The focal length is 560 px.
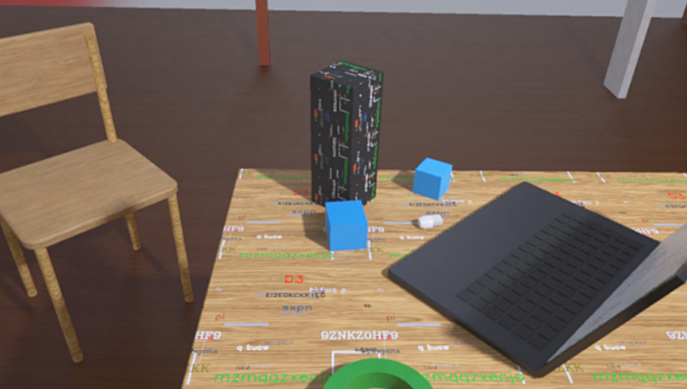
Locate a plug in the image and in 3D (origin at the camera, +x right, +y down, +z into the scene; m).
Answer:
(430,221), at (0.119, 0.037, 0.778)

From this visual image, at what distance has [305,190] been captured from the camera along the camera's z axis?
85.9 centimetres

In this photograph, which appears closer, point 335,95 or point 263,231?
point 335,95

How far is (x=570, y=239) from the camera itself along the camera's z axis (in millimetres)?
753

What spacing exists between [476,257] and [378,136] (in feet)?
0.703

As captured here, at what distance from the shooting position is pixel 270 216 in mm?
802

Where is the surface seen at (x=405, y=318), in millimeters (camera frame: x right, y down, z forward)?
(70, 141, 641)

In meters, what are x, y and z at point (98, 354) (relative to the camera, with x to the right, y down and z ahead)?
(-0.746, 0.488, 1.725)

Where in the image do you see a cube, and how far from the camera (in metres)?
(432, 178), 0.830 metres

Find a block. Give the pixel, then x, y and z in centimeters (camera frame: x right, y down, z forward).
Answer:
(346, 225), at (0.3, 3.9, 71.9)

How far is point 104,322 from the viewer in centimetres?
183.6

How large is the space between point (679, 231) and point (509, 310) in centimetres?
23.8

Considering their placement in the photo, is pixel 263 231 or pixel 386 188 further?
pixel 386 188

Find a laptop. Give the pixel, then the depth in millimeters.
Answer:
[547, 274], 691 millimeters

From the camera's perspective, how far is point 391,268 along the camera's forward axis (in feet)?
2.278

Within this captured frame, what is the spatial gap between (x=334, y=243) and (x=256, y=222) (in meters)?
0.125

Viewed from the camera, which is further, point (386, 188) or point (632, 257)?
point (386, 188)

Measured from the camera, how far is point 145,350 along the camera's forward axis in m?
1.743

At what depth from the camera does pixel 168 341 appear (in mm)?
1776

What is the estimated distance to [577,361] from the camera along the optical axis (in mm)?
595

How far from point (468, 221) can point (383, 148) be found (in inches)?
82.79
